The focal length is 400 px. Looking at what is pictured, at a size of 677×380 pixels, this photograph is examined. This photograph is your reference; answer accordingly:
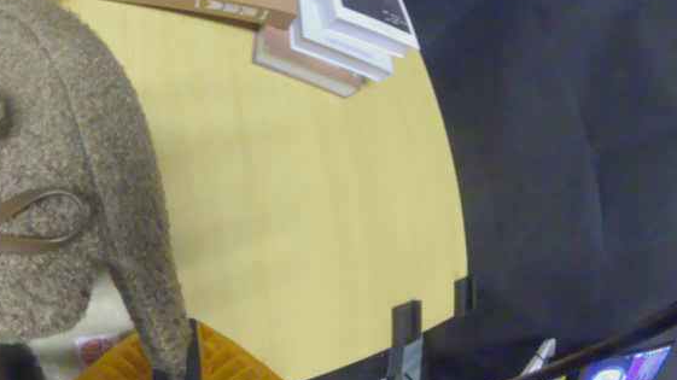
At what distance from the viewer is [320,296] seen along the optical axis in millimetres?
497

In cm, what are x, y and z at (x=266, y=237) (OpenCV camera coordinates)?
(-8.5, 6.4, 46.4)

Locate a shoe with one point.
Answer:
(31,152)

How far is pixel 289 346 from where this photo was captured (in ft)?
1.493

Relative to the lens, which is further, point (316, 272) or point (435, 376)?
point (435, 376)

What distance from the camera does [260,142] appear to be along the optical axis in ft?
1.604

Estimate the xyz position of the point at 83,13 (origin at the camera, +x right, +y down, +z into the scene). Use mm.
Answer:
(-297, -262, 374)

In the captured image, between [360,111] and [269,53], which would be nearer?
[269,53]

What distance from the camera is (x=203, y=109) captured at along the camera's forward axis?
449mm

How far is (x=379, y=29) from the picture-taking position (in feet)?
1.739

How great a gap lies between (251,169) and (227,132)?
0.198 feet

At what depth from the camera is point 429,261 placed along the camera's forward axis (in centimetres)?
64.7

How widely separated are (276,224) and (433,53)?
3.673ft

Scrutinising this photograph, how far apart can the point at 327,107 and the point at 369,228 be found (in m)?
0.208

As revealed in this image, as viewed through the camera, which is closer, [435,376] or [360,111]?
[360,111]

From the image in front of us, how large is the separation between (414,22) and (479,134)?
0.452 m

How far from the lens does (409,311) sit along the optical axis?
0.586 meters

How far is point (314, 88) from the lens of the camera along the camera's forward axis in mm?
572
